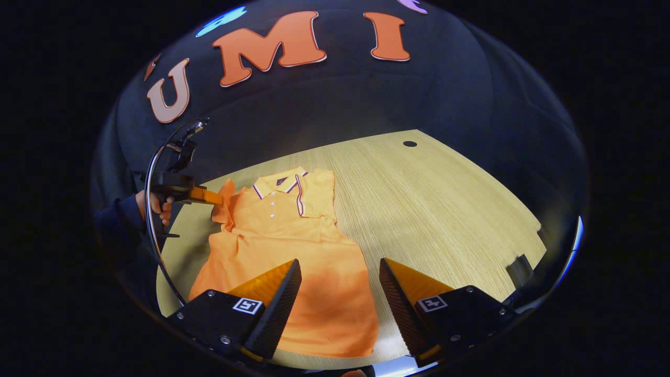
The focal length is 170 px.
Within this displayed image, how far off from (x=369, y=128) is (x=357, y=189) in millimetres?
364

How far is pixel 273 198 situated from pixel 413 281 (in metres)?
0.404

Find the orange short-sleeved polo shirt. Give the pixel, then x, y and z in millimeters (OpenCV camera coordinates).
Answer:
[293, 246], at (-81, 115, 297)

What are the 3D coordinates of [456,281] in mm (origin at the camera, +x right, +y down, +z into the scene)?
(198, 166, 187)

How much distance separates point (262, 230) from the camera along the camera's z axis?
13.67 inches

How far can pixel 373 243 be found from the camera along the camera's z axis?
288 mm

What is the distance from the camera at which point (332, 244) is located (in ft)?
0.949

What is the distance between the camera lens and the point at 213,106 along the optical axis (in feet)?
1.278

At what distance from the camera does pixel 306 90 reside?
44.7cm

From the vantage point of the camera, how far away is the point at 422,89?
1.587 feet

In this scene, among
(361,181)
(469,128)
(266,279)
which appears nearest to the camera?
(266,279)

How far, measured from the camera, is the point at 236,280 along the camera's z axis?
0.780 feet

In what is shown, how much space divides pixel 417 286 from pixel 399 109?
0.683 meters

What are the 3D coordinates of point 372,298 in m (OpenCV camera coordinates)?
(0.056, 0.181, 0.204)

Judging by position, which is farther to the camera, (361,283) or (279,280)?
(361,283)

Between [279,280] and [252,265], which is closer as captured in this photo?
[279,280]

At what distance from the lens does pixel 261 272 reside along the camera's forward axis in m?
0.257

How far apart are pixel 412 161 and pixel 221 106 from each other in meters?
0.673

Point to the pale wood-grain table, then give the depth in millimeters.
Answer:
(445, 210), 310 millimeters
